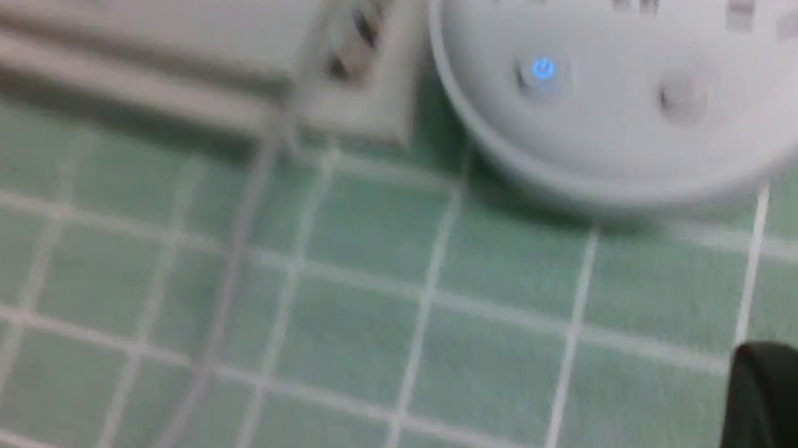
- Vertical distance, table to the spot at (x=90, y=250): 0.0 centimeters
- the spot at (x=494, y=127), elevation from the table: 2.7 centimeters
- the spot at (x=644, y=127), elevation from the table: 3.0 centimeters
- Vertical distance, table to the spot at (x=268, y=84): 3.2 centimeters
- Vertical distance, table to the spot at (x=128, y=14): 3.7 centimeters
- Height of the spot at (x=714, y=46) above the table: 3.1 centimeters
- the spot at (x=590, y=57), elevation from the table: 3.1 centimeters
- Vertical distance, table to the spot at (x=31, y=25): 3.2 centimeters
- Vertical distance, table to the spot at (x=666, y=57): 3.1 centimeters
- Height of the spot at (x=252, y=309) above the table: 0.0 centimeters
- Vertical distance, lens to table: 30.9 centimeters
